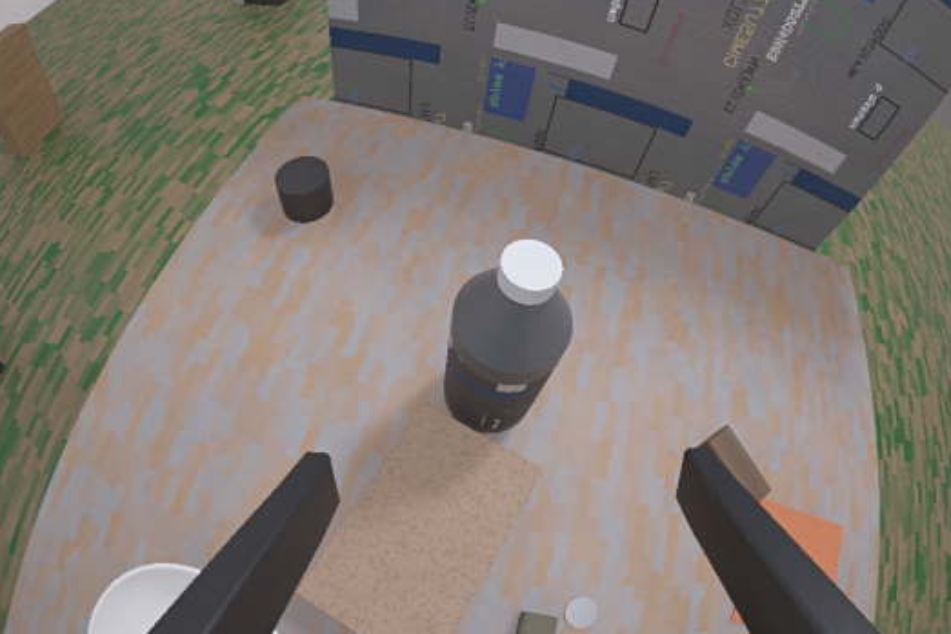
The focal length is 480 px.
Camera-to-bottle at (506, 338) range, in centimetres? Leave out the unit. 24.4
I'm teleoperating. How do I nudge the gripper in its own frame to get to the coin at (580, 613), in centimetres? right 5.3, down 20.9, forward 11.3
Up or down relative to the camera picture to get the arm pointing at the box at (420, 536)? down
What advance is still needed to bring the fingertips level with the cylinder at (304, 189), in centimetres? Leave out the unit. 30.7
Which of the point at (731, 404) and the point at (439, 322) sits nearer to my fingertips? point at (439, 322)
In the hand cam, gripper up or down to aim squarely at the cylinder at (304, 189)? up
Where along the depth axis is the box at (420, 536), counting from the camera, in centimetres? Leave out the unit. 27.6
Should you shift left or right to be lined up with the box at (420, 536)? left
